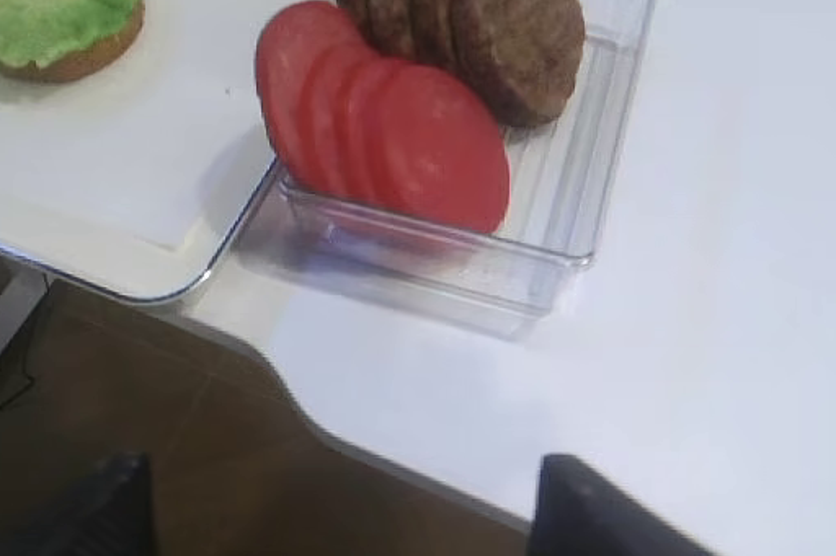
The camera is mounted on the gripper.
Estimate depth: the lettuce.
Depth: 0.412 meters.
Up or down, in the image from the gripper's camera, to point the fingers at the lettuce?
Up.
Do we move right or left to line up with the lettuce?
That's left.
